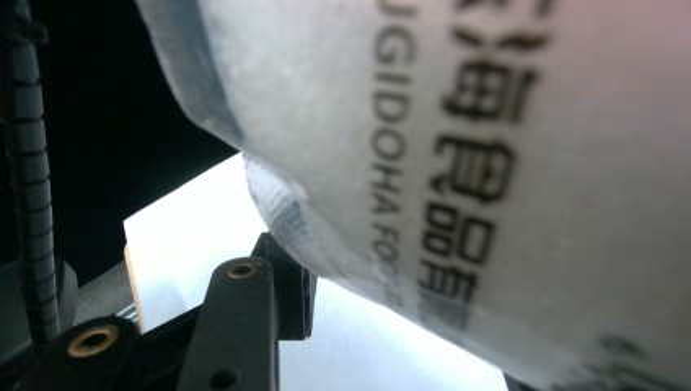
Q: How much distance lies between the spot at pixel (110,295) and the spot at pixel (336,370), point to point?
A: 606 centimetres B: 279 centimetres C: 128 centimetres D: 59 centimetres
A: C
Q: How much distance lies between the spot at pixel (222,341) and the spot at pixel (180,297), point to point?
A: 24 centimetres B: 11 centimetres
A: A
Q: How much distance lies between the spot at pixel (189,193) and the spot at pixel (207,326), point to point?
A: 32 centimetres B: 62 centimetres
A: A
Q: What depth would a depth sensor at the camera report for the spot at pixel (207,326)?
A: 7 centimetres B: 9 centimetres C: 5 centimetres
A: A
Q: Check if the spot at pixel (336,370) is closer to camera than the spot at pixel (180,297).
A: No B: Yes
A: B
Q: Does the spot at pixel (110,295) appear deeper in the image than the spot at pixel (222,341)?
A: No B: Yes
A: B
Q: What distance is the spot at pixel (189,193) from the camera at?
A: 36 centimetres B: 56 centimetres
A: A
